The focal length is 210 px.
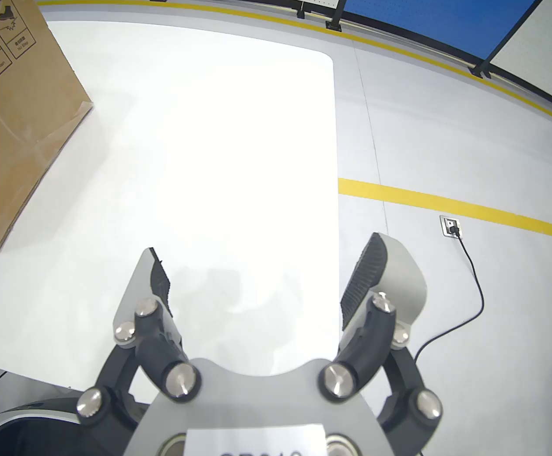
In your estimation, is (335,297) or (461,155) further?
(461,155)

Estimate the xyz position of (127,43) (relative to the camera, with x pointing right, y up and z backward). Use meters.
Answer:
(-0.273, 0.339, -0.348)

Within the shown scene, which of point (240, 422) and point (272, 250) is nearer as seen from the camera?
point (240, 422)

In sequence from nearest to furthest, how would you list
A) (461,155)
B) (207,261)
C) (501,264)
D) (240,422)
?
(240,422), (207,261), (501,264), (461,155)

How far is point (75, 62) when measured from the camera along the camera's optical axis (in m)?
0.317

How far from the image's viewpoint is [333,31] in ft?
5.718

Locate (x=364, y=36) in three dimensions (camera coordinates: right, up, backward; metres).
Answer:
(0.791, 1.703, -1.756)

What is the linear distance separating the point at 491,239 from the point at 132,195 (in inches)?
63.64

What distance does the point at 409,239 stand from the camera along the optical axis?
104.1 cm

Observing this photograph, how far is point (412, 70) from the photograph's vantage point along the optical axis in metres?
1.734

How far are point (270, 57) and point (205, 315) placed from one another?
1.449 ft

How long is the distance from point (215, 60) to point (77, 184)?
0.986 feet

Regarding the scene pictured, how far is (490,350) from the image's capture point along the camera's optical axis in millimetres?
831

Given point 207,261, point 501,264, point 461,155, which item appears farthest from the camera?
point 461,155

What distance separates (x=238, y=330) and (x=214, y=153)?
0.217m

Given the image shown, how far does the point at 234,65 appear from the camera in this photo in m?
0.355

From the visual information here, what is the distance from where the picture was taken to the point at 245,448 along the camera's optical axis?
4.4 centimetres

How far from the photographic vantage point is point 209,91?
1.065ft

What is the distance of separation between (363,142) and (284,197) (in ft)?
4.111

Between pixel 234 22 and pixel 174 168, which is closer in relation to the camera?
pixel 174 168

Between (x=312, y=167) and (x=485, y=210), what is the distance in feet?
5.083

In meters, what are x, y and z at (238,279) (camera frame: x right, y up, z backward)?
(-0.040, -0.055, -0.221)

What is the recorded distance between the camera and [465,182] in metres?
1.296
